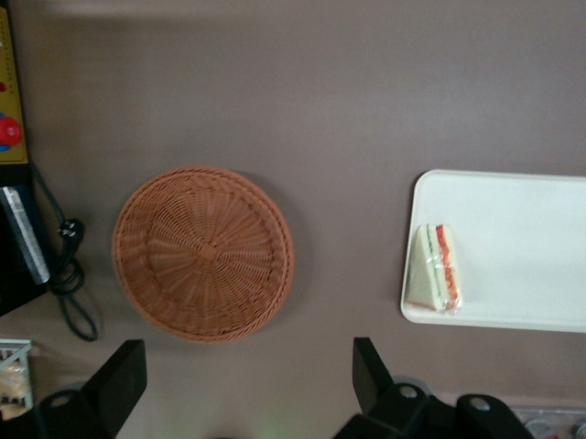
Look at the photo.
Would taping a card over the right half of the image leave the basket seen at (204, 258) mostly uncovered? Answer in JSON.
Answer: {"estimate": "yes"}
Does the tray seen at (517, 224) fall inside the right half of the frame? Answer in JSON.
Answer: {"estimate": "yes"}
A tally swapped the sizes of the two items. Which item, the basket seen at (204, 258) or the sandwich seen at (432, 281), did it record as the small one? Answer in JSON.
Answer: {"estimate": "the basket"}
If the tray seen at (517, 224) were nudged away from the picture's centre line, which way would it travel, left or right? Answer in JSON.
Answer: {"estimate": "right"}
